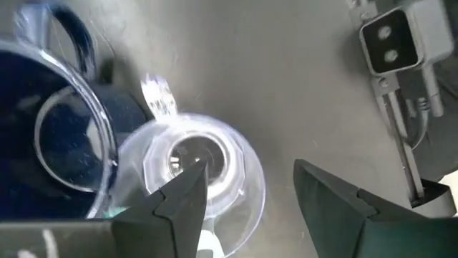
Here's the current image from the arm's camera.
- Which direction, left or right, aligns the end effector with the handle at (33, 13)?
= left
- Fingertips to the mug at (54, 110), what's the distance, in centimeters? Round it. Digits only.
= 16
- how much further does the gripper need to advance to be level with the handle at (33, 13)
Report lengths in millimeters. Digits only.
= 34
